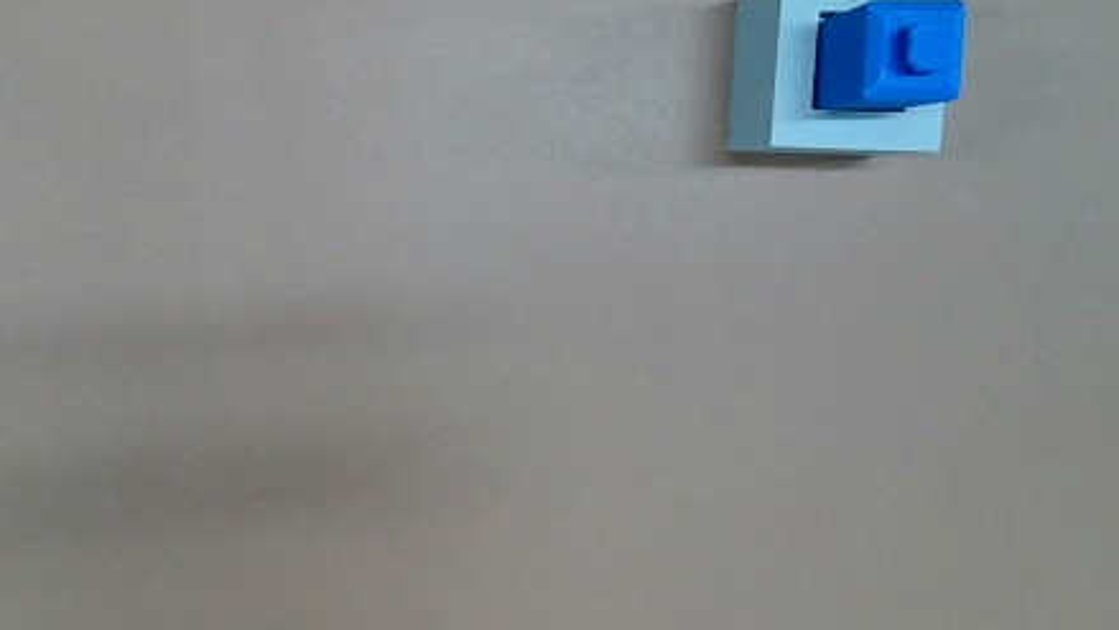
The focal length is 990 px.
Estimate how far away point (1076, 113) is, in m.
0.59
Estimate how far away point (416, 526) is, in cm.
62.5
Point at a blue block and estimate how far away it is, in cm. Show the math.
Pixel: (890, 54)
Endpoints: (816, 56), (962, 56)
Apparent span = 962 - 816 = 146 px
True span ≈ 7.1 cm
Depth = focal length × true span / apparent span = 990 × 7.1 / 146 = 48.1 cm
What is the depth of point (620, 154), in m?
0.59
